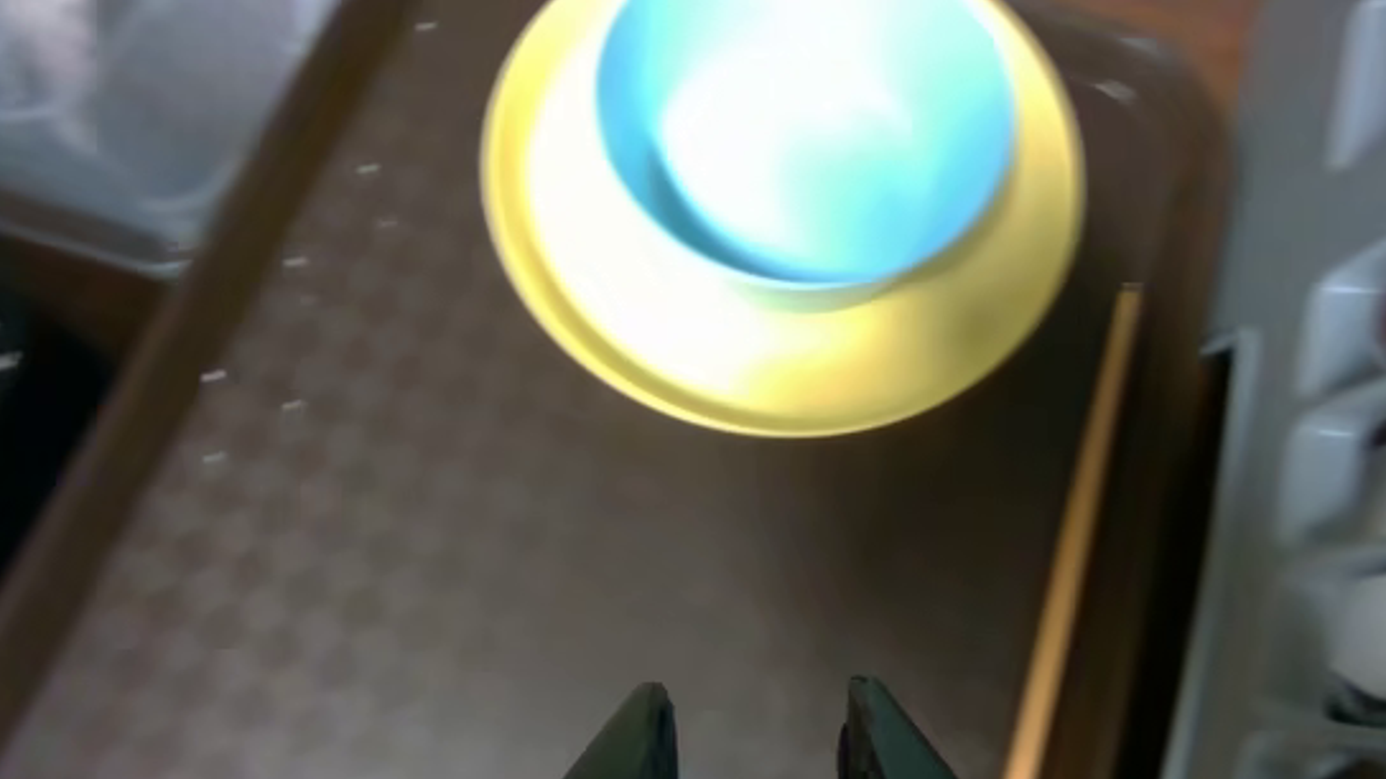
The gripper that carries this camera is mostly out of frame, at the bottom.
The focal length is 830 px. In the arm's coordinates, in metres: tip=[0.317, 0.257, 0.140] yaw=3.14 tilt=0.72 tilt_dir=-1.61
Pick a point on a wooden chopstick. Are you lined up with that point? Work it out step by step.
Wooden chopstick: at (1068, 558)
Spot straight below the gripper: (726, 723)
Offset right in the picture ≈ 0.104 m
Offset up in the picture ≈ 0.048 m
Picture right, in the arm's axes = (cos(yaw), sin(yaw)) = (cos(3.14), sin(3.14)) = (-1.000, 0.002)
Picture up, in the arm's axes = (-sin(yaw), cos(yaw)) = (-0.002, -1.000)
Move = offset right × picture right + offset up × picture up = 0.104 × (-1.000, 0.002) + 0.048 × (-0.002, -1.000) = (-0.104, -0.048) m
New position = tip + move = (0.317, 0.257) + (-0.104, -0.048) = (0.213, 0.209) m
Distance to move = √((-0.104)² + (-0.048)²) = 0.115 m
Lined up (within 0.02 m)? 0.115 ≥ 0.02, so no
